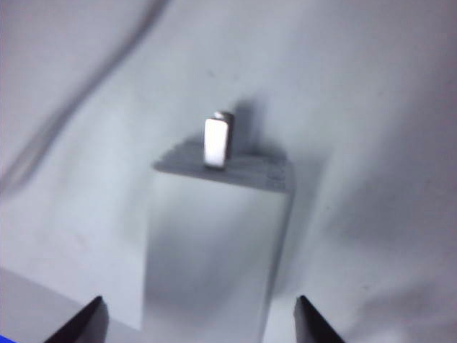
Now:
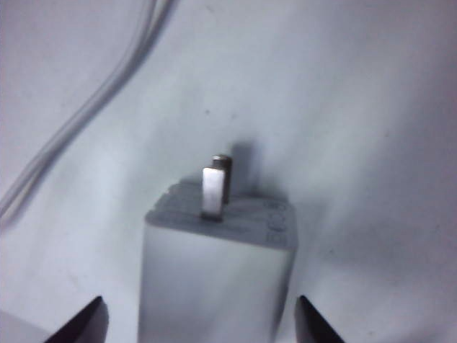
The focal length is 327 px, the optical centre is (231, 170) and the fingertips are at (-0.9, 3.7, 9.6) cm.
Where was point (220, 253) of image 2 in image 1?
[222, 196]
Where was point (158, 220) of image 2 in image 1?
[164, 167]
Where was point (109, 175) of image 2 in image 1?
[117, 136]
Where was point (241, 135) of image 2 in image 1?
[243, 95]
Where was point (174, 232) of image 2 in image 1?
[180, 177]
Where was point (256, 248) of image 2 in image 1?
[257, 190]
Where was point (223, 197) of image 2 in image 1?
[226, 149]
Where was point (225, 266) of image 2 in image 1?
[228, 209]
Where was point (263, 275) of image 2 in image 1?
[263, 217]
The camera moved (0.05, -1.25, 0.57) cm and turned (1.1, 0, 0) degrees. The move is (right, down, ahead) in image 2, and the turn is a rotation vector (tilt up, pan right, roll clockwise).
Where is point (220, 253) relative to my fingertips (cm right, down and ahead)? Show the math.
In image 1: (222, 196)
Lens distortion: small
Without the rotation = (222, 196) rotated by (-1.1, 0, 0) degrees = (222, 202)
Shift in y = 202 - 253 = -51 px
Pixels from centre = 202 - 170 = 32 px
Depth = (focal length * move down - pixels from centre * move ahead) / shift = (327 * (-1.25) - 32 * 0.57) / (-51) = (-408.75 - 18.24) / (-51) = -426.99 / (-51) = 8.4 cm
Right of the camera = (x - centre x) * depth / focal length = (220 - 231) * 8.4 / 327 = -0.3 cm
Down from the camera = (y - centre y) * depth / focal length = (253 - 170) * 8.4 / 327 = 2.1 cm
Offset = (right, down, depth) - fingertips = (-0.3, 2.1, 8.4) - (-0.9, 3.7, 9.6) = (0.6, -1.6, -1.2) cm
Would closing now pinch that exact spot? no
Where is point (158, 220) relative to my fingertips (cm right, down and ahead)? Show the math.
In image 1: (164, 167)
Lens distortion: small
Without the rotation = (164, 167) rotated by (-1.1, 0, 0) degrees = (164, 173)
Shift in y = 173 - 220 = -47 px
Pixels from centre = 173 - 170 = 3 px
Depth = (focal length * move down - pixels from centre * move ahead) / shift = (327 * (-1.25) - 3 * 0.57) / (-47) = (-408.75 - 1.71) / (-47) = -410.46 / (-47) = 8.7 cm
Right of the camera = (x - centre x) * depth / focal length = (158 - 231) * 8.7 / 327 = -1.9 cm
Down from the camera = (y - centre y) * depth / focal length = (220 - 170) * 8.7 / 327 = 1.3 cm
Offset = (right, down, depth) - fingertips = (-1.9, 1.3, 8.7) - (-0.9, 3.7, 9.6) = (-1.0, -2.4, -0.9) cm
Would closing now pinch that exact spot? no
